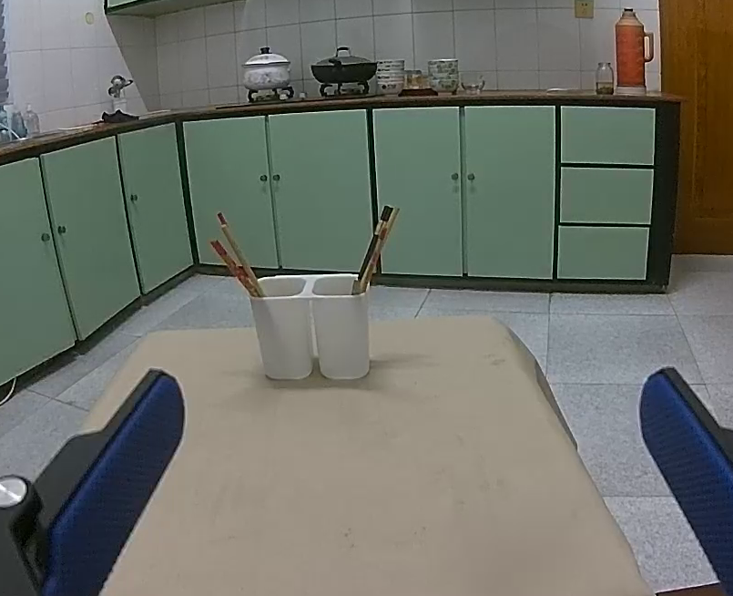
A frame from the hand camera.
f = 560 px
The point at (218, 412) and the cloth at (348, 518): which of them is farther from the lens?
The point at (218, 412).
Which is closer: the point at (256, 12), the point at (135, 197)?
The point at (135, 197).
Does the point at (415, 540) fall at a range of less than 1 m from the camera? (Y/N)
Y.
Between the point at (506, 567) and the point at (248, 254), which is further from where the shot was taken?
The point at (248, 254).
